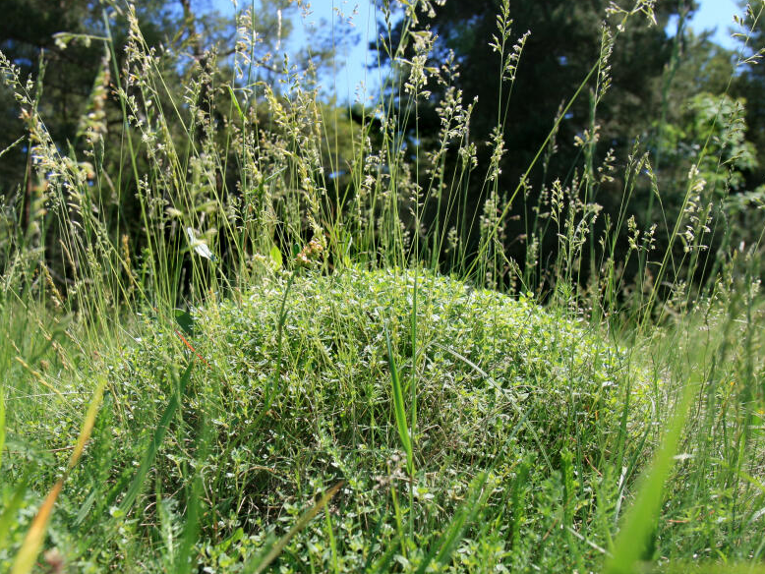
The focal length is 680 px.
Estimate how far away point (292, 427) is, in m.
0.66
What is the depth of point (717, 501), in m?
0.60
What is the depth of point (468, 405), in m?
0.68
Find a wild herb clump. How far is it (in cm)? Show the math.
Pixel: (371, 427)
Opposite edges: (121, 463), (628, 407)
Size in the image = sqrt((628 - 121)^2 + (463 - 407)^2) = 510 px
Physical size: about 50.0 cm
Distance = focal length * physical size / size in the image = 680 * 50.0 / 510 = 66.7 cm
